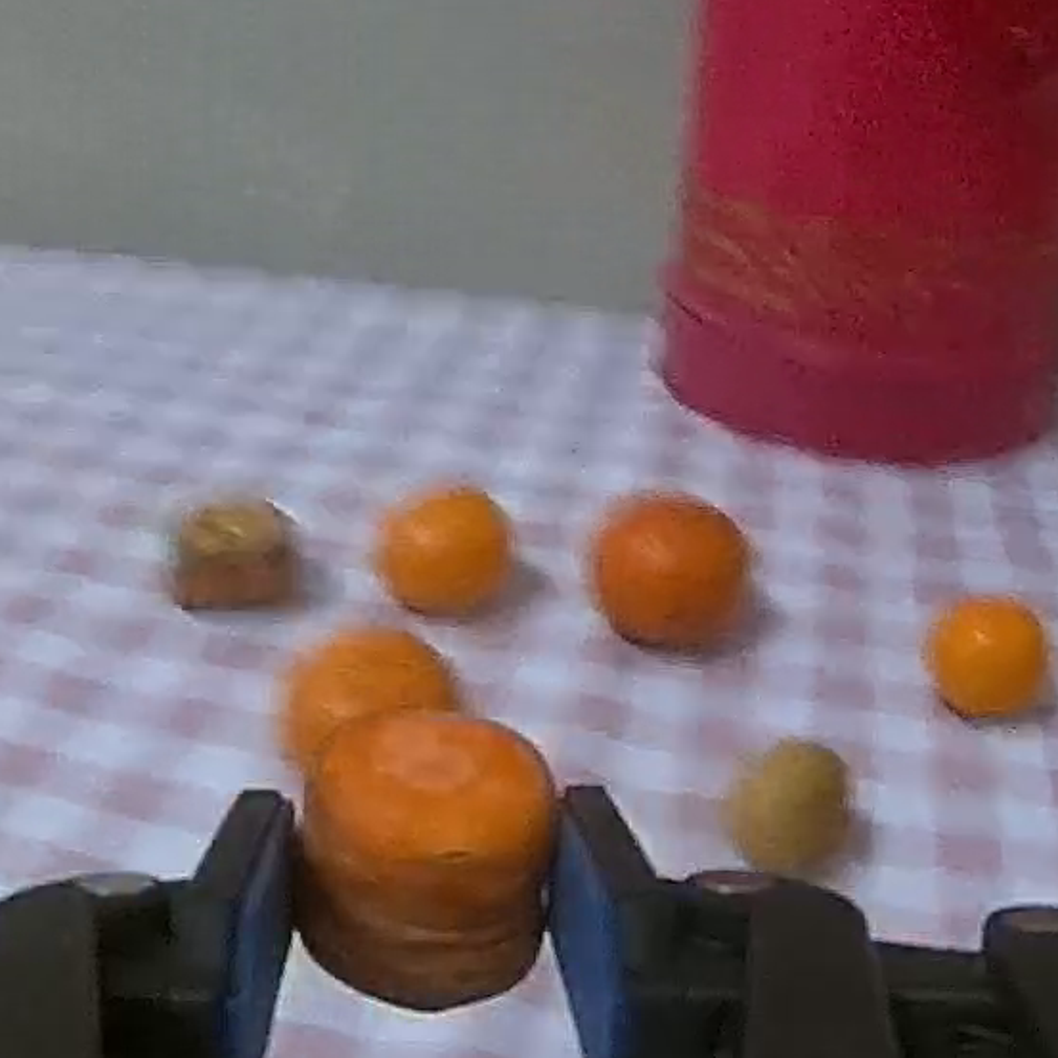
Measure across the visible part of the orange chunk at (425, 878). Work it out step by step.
Actual size ≈ 2.9 cm
Opposite edges: (419, 1008), (434, 710)
Size in pixels = √((434 - 419)² + (1008 - 710)²) = 298 px
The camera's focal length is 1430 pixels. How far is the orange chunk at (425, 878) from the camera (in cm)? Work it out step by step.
Distance from the camera = focal length × actual size / size in pixels = 1430 × 2.9 / 298 = 13.9 cm
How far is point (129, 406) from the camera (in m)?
0.49
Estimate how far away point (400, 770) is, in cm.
13.4
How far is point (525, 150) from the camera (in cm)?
60.9
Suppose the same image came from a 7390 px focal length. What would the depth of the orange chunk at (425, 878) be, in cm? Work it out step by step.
Distance from the camera = focal length × actual size / size in pixels = 7390 × 2.9 / 298 = 71.9 cm
